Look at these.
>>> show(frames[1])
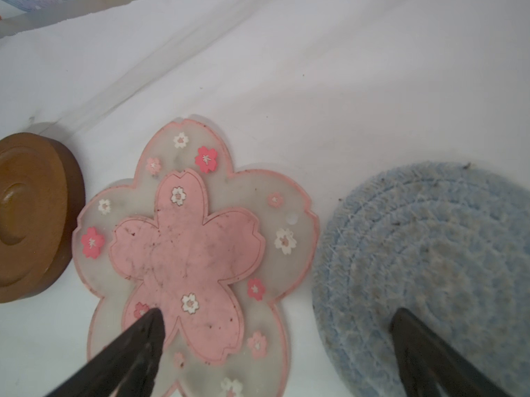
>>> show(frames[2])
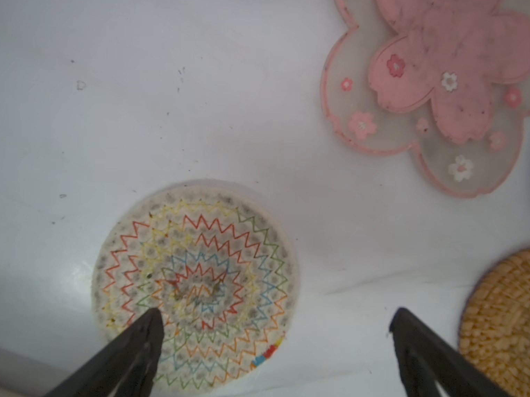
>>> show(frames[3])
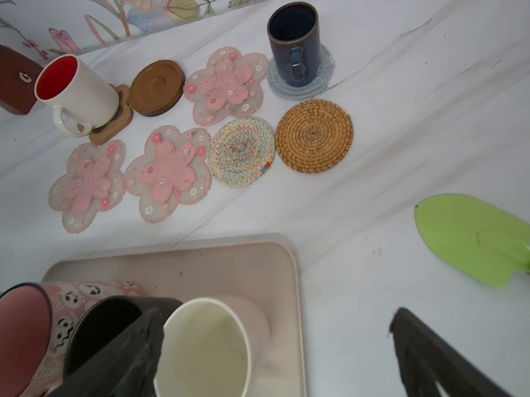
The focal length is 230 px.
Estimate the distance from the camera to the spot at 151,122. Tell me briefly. Around 415 millimeters.
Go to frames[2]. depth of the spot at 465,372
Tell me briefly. 61 millimeters.
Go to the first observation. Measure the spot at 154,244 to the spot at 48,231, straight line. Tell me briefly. It comes to 78 millimeters.
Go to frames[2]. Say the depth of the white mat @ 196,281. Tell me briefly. Depth: 129 millimeters.
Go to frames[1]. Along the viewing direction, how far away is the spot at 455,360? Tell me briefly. About 65 millimeters from the camera.
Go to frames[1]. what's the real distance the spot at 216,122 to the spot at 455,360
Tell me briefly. They're about 140 millimeters apart.
